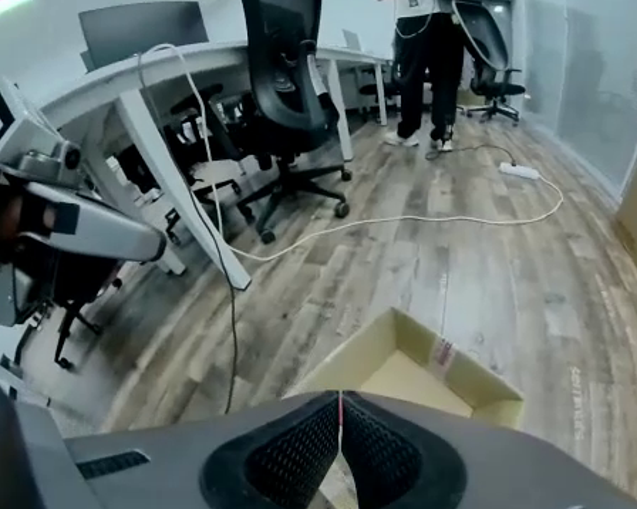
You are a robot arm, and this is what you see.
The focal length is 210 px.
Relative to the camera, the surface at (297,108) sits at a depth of 72.9 cm.
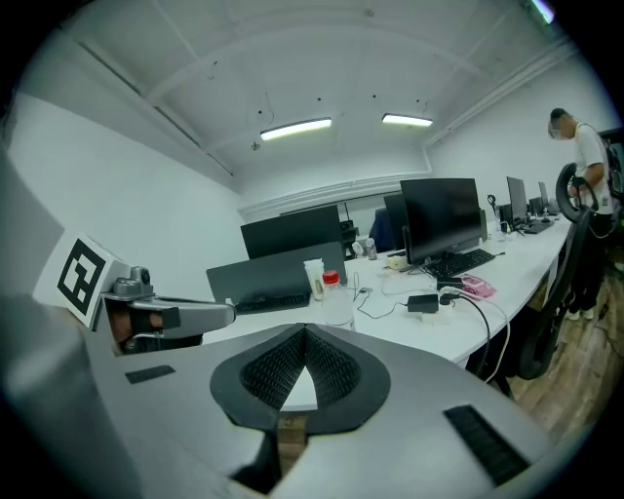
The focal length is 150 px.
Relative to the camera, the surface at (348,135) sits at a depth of 286.2 cm.
